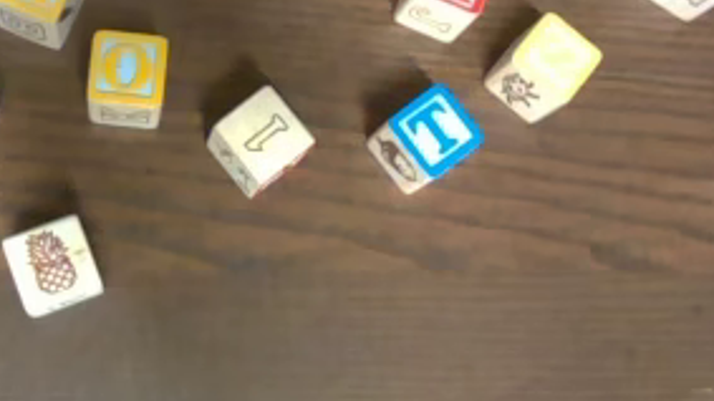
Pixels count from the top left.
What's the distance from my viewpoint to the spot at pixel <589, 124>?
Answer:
Maybe 40.4 cm.
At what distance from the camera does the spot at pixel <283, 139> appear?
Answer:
Roughly 32.8 cm.
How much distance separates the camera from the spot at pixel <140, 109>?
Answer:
Roughly 32.2 cm.
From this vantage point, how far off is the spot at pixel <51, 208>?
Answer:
I'd say 32.6 cm.
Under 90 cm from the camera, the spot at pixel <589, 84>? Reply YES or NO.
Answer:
YES.
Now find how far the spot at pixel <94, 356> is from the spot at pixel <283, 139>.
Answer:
That's roughly 11.7 cm.
